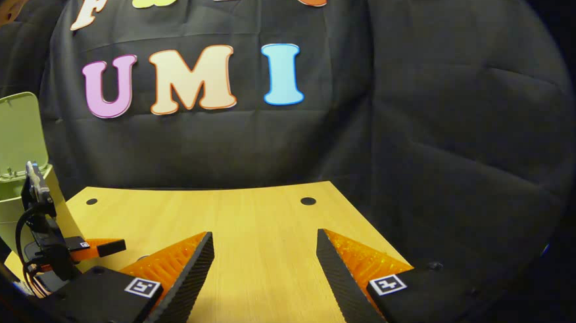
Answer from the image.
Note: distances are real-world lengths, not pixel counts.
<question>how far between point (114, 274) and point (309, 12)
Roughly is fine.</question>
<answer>1.15 metres</answer>
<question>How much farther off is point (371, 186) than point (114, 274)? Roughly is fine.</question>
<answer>0.96 metres</answer>
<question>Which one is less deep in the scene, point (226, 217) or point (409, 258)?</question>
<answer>Point (226, 217)</answer>
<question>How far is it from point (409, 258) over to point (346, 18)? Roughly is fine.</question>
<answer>1.32 metres</answer>
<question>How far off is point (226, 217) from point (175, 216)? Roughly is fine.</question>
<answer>0.16 metres</answer>
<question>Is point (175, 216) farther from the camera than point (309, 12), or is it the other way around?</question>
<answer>Point (309, 12)</answer>
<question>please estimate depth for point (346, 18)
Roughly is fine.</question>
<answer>0.81 metres</answer>
